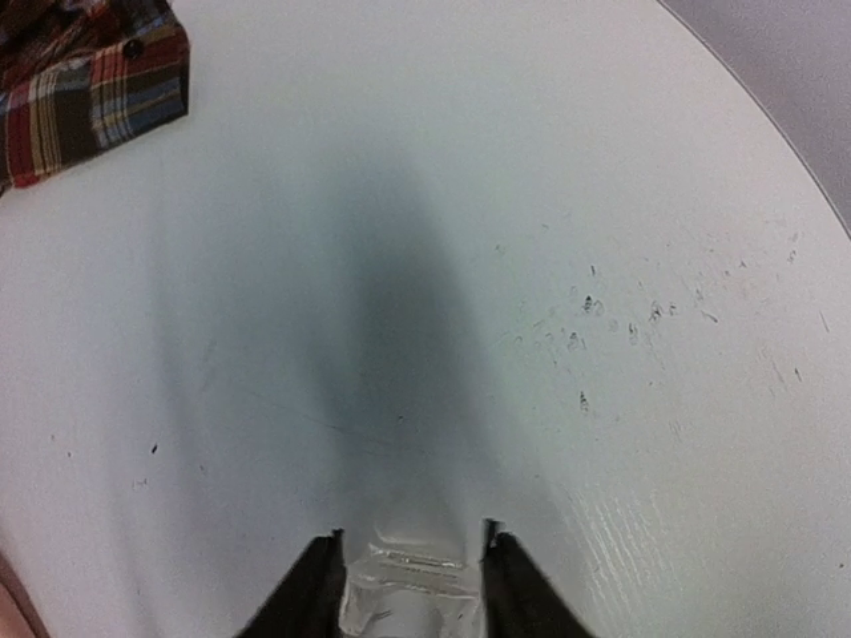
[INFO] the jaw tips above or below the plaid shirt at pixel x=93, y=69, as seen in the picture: Below.
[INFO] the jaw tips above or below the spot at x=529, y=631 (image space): Above.
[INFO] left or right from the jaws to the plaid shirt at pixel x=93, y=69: Left.
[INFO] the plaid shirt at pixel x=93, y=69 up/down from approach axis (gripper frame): 0.129 meters up.
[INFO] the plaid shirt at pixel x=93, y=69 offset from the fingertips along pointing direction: 0.162 meters.
